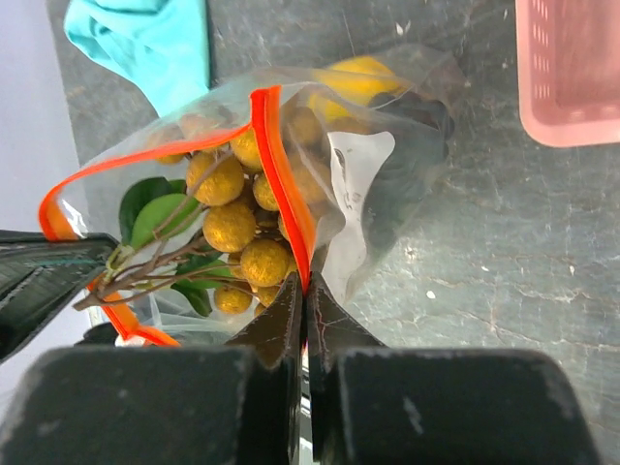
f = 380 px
Is the pink basket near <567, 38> right of the gripper or left of it? Use a full sentence.
=> The pink basket is positioned to the gripper's right.
Is the bag near <237, 193> right of the gripper or left of it? Use a full sentence.
=> The bag near <237, 193> is positioned to the gripper's left.
remaining TCP advance to the bag near <237, 193> in inches? No need to be exact. Use a full sentence.
=> Looking down the gripper's axis, the fingertips are behind the bag near <237, 193> by 2in.
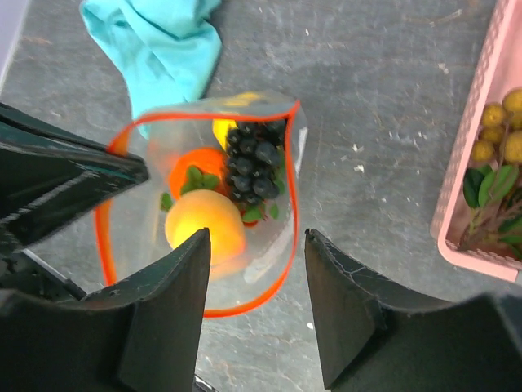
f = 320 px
Is the pink basket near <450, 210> right of the gripper or left of it? Use a full sentence.
=> The pink basket is positioned to the gripper's right.
Is the lemon near <483, 151> right of the gripper or left of it? Use a full sentence.
=> The lemon near <483, 151> is positioned to the gripper's right.
remaining TCP advance to the pink basket in inches? No need to be exact. Use a full sentence.
=> Looking down the gripper's axis, the fingertips are behind the pink basket by 3in.
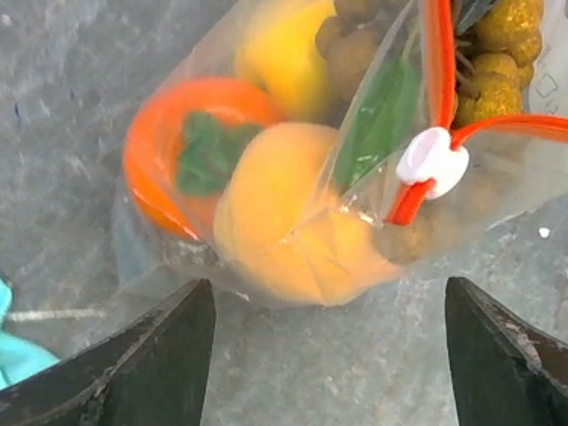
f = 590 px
Is the bag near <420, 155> right of the gripper or left of it? Use a full sentence.
=> The bag is positioned to the gripper's right.
